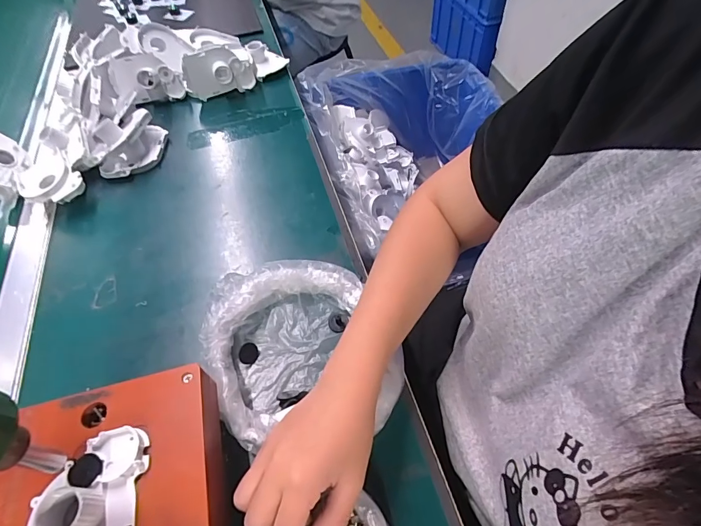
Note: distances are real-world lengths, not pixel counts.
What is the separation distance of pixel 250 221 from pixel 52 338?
0.767 feet

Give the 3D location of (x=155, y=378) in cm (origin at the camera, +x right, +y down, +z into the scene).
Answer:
(-14.8, 8.8, 30.0)

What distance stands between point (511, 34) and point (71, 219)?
1.455 m

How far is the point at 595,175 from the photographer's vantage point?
0.232 meters

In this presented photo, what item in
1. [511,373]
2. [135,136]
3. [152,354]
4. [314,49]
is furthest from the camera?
[314,49]

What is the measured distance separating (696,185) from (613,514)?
0.163 metres

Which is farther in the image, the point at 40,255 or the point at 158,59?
the point at 158,59

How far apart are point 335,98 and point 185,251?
59.9 centimetres

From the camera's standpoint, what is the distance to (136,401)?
0.951 feet

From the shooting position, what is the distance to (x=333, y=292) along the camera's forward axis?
403mm

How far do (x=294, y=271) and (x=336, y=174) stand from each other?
1.119 feet

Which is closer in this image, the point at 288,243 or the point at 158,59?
the point at 288,243

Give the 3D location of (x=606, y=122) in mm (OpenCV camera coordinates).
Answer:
(145, -80, 224)

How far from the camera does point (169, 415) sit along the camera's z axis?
0.287 m

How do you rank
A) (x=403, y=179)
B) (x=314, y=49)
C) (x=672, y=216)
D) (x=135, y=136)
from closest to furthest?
(x=672, y=216) → (x=135, y=136) → (x=403, y=179) → (x=314, y=49)

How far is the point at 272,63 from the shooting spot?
0.672 m

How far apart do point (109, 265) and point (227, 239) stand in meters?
0.132

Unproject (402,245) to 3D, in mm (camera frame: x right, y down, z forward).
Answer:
(49, -16, 371)

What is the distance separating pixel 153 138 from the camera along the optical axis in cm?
55.7

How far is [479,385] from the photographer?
0.340 m

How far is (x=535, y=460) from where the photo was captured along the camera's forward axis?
0.777 feet

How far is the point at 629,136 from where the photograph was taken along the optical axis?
21.4 cm
